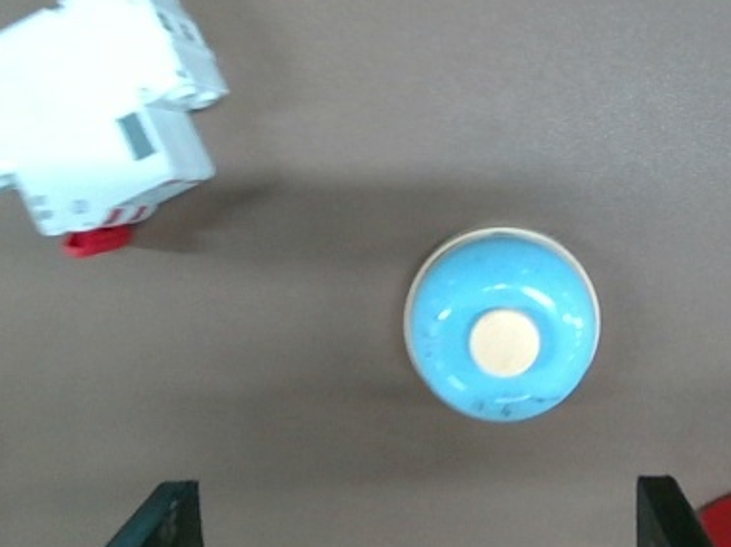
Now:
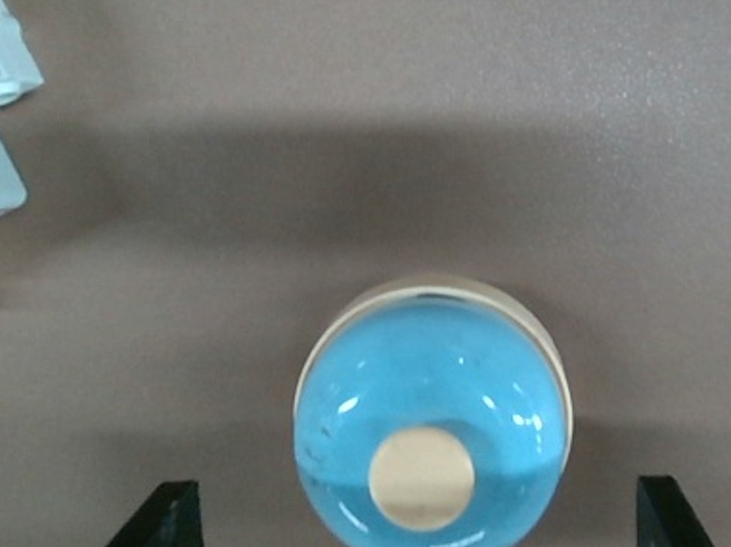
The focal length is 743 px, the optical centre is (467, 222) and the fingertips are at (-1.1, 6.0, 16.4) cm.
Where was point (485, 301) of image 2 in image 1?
[542, 239]
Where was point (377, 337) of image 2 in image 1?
[469, 256]
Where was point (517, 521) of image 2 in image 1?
[566, 379]
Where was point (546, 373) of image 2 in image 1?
[585, 293]
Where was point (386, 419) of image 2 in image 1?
[479, 306]
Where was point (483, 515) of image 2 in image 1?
[544, 370]
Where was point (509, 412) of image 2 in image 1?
[562, 310]
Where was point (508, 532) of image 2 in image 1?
[559, 386]
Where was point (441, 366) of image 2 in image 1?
[515, 272]
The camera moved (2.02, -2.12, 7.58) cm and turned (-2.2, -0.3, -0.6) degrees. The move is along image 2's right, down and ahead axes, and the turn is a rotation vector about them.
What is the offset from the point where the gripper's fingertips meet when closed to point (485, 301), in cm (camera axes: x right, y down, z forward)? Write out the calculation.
Same point in image 1: (542, 239)
Lens distortion: small
Corrected for the turn = (542, 239) rotated by (2.2, 0.3, 0.6) degrees = (546, 211)
Parallax in y = 211 − 301 = -90 px
Pixels from centre = 211 − 222 = -11 px
Depth = (focal length × move down − pixels from centre × move ahead) ÷ parallax = (743 × (-2.12) − (-11) × 7.58) ÷ (-90) = (-1575.16 − (-83.38)) ÷ (-90) = -1491.78 ÷ (-90) = 16.6 cm
Right of the camera = (x − centre x) × depth ÷ focal length = (485 − 467) × 16.6 ÷ 743 = 0.4 cm
Down from the camera = (y − centre y) × depth ÷ focal length = (301 − 222) × 16.6 ÷ 743 = 1.8 cm
From the fingertips = (right, down, depth) − fingertips = (0.4, 1.8, 16.6) − (-1.1, 6.0, 16.4) = (1.5, -4.2, 0.2) cm
Between the fingers? no
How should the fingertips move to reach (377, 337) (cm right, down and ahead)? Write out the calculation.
Same point in image 1: (469, 256)
Lens distortion: small
Corrected for the turn = (469, 256) rotated by (2.2, 0.3, 0.6) degrees = (473, 227)
Parallax in y = 227 − 337 = -110 px
Pixels from centre = 227 − 222 = 5 px
Depth = (focal length × move down − pixels from centre × move ahead) ÷ parallax = (743 × (-2.12) − 5 × 7.58) ÷ (-110) = (-1575.16 − 37.9) ÷ (-110) = -1613.06 ÷ (-110) = 14.7 cm
Right of the camera = (x − centre x) × depth ÷ focal length = (377 − 467) × 14.7 ÷ 743 = -1.8 cm
Down from the camera = (y − centre y) × depth ÷ focal length = (337 − 222) × 14.7 ÷ 743 = 2.3 cm
From the fingertips = (right, down, depth) − fingertips = (-1.8, 2.3, 14.7) − (-1.1, 6.0, 16.4) = (-0.7, -3.7, -1.7) cm
Between the fingers? no
